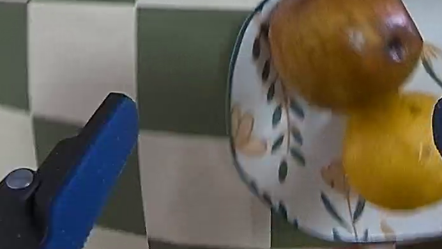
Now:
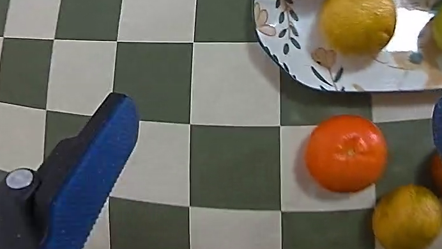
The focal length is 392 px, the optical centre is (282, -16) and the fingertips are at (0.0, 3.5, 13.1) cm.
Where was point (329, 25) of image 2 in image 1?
[363, 178]
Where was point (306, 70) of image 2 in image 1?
[314, 203]
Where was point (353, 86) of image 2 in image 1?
[381, 229]
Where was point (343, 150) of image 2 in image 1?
out of view
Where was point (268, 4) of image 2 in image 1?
[255, 99]
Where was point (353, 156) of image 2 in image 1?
out of view
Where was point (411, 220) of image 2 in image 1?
out of view
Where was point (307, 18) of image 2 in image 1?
[319, 115]
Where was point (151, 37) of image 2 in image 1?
[75, 113]
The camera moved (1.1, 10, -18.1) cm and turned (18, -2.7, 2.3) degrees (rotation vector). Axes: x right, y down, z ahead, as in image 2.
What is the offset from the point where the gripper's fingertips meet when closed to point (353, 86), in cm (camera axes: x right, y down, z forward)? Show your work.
In image 1: (381, 229)
Lens distortion: too large to triangulate
Depth by eye ~ 31.2 cm
Right of the camera ~ 5.8 cm
Down from the camera ~ 8.4 cm
From the fingertips = (right, down, depth) - fingertips = (5.8, 8.4, 31.2) - (0.0, 3.5, 13.1) = (5.8, 4.9, 18.1) cm
Is that point where the fingertips would close? no
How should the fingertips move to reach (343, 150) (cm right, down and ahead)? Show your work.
In image 1: out of view, so can't triangulate
Depth by eye ~ 27.2 cm
Right of the camera ~ 4.5 cm
Down from the camera ~ 12.3 cm
From the fingertips = (right, down, depth) - fingertips = (4.5, 12.3, 27.2) - (0.0, 3.5, 13.1) = (4.5, 8.8, 14.1) cm
Is that point where the fingertips would close? no
